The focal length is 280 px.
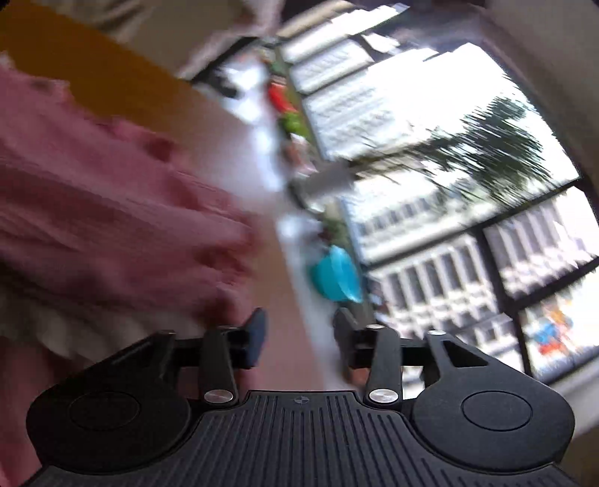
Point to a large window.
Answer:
[430,93]

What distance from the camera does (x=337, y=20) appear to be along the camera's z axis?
274.4cm

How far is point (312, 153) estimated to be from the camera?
241.2 centimetres

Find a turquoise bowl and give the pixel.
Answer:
[337,273]

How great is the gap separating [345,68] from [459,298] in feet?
8.327

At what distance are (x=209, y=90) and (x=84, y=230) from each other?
5.433 ft

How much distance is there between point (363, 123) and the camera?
2388 millimetres

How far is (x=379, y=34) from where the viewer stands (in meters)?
2.027

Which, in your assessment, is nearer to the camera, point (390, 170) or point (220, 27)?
point (220, 27)

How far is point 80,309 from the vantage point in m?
0.107

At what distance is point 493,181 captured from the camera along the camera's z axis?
1.605 metres

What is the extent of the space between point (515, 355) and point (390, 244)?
132.4cm

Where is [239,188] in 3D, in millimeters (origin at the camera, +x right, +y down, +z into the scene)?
(-75, -74, 338)

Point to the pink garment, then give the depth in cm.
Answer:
[112,210], 10.7 cm

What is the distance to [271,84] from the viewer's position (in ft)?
8.346

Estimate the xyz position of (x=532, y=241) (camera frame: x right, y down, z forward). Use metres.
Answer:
(1.679, -0.049, 1.516)

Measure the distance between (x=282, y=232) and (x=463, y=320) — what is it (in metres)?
1.883

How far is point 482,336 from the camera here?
64.88 inches

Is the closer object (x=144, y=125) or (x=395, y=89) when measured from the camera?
(x=144, y=125)

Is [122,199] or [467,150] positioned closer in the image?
[122,199]
